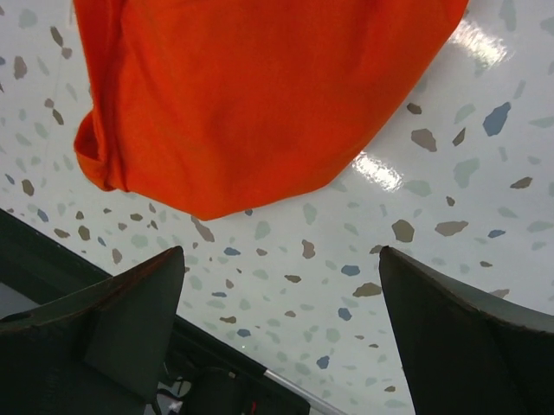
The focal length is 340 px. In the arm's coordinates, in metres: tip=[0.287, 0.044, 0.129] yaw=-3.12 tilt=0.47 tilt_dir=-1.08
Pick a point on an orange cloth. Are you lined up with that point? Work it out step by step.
Orange cloth: pixel (235, 104)
Spot straight below the gripper: (314, 175)
Offset right in the image ≈ -0.048 m
Offset up in the image ≈ 0.049 m
Image right, in the arm's axes = (cos(yaw), sin(yaw)) = (cos(-3.12), sin(-3.12)) = (-1.000, -0.022)
Image up, in the arm's axes = (-sin(yaw), cos(yaw)) = (0.022, -1.000)
Move = offset right × image right + offset up × image up = -0.048 × (-1.000, -0.022) + 0.049 × (0.022, -1.000) = (0.049, -0.048) m
New position = tip + move = (0.287, 0.044) + (0.049, -0.048) = (0.336, -0.004) m
Length of the move = √(0.049² + (-0.048)²) = 0.069 m
Lined up (within 0.02 m)? 0.069 ≥ 0.02, so no
